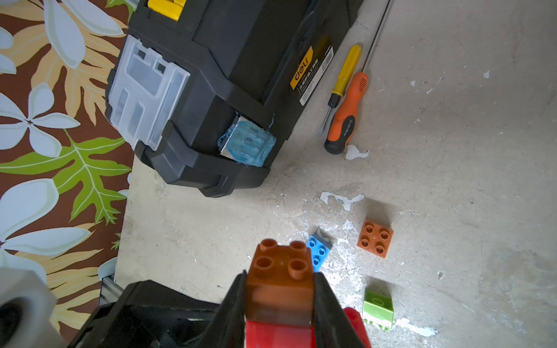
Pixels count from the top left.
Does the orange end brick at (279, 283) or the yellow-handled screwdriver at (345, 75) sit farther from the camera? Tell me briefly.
Probably the yellow-handled screwdriver.
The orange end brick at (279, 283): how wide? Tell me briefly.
Roughly 30 mm.
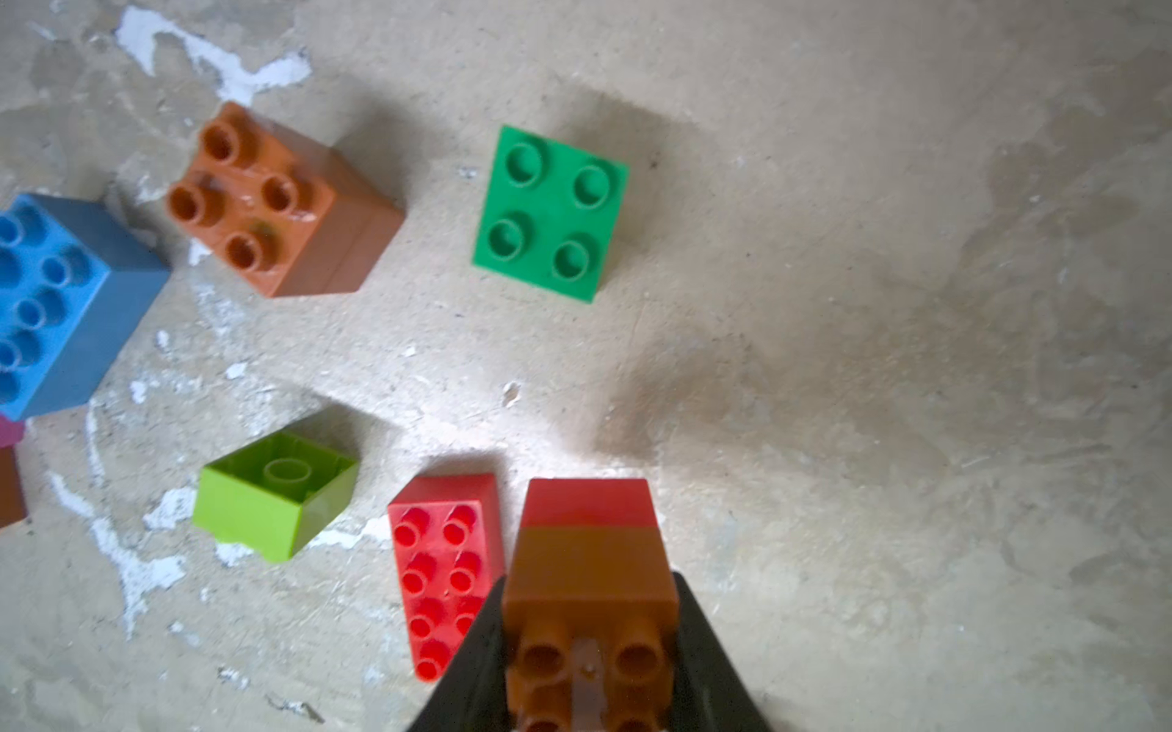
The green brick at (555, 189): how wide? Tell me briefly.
Roughly 31 mm.
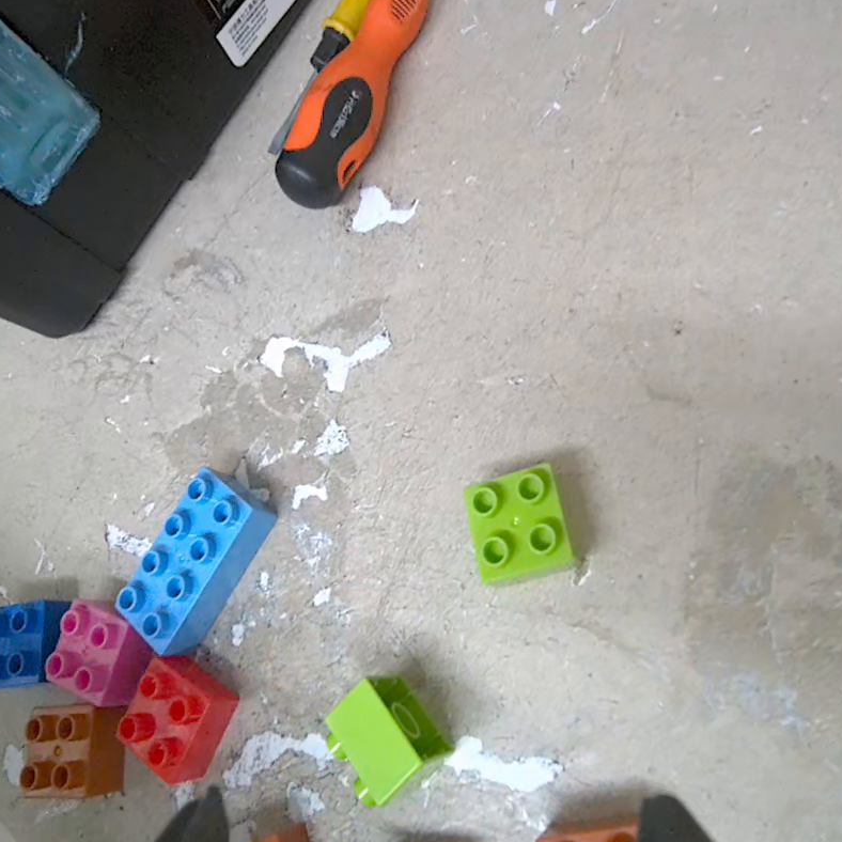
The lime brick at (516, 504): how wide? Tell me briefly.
Roughly 31 mm.
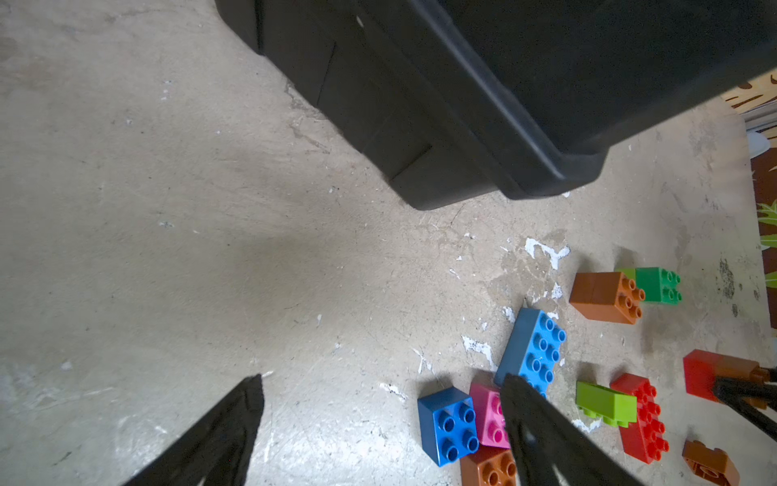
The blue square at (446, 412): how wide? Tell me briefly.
Roughly 35 mm.
